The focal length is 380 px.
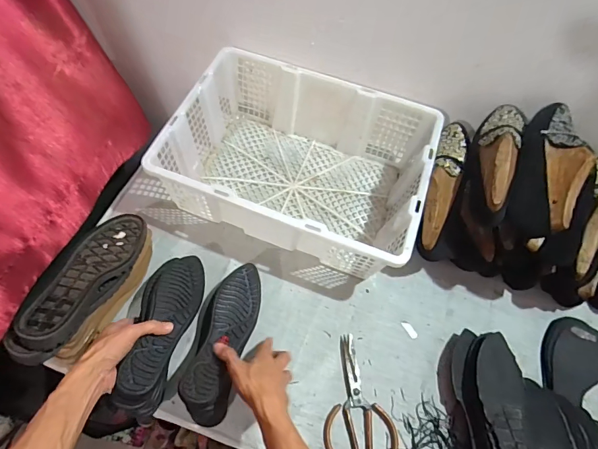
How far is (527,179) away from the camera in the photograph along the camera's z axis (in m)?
0.626

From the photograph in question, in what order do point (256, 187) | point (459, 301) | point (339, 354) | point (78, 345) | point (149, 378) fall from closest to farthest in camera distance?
point (149, 378), point (78, 345), point (339, 354), point (459, 301), point (256, 187)

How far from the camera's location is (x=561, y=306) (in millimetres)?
755

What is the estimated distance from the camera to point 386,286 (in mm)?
747

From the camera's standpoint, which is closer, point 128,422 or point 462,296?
point 462,296

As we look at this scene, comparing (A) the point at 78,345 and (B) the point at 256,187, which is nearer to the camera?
(A) the point at 78,345

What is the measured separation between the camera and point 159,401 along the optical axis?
586 mm

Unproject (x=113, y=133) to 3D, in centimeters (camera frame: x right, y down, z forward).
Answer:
(-43.6, -21.3, 87.4)

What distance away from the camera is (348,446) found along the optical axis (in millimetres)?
603

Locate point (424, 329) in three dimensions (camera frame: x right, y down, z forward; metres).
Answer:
(0.224, 0.190, 0.712)

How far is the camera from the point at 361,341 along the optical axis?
0.691m

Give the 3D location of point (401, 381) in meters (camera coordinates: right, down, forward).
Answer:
(0.172, 0.265, 0.663)

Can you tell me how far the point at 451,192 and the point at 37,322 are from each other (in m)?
0.679

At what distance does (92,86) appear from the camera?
79.6cm

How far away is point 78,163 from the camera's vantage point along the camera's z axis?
80.3 cm

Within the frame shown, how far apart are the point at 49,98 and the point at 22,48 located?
0.096 metres

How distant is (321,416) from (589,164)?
0.549 m

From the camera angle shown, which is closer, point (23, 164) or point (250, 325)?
point (250, 325)

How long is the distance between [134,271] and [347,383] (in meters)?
0.426

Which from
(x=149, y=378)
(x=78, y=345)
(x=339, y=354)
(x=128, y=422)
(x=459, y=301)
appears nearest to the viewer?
(x=149, y=378)

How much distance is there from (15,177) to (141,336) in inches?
16.85

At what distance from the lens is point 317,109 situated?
833 millimetres
